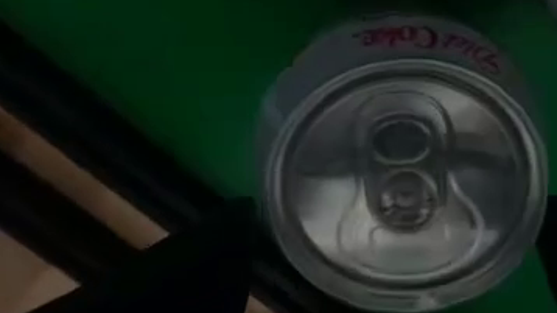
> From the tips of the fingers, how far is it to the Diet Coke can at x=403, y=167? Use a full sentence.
The straight-line distance between the gripper tips and the Diet Coke can at x=403, y=167 is 17 mm.
